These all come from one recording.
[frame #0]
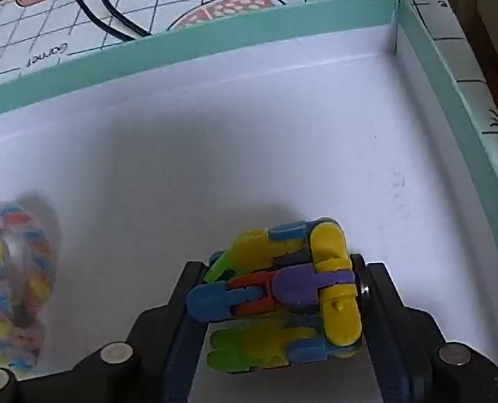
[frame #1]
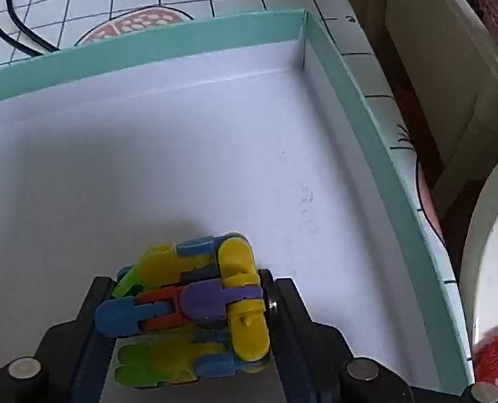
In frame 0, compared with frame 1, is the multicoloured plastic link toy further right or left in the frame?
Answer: right
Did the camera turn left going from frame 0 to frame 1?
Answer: no
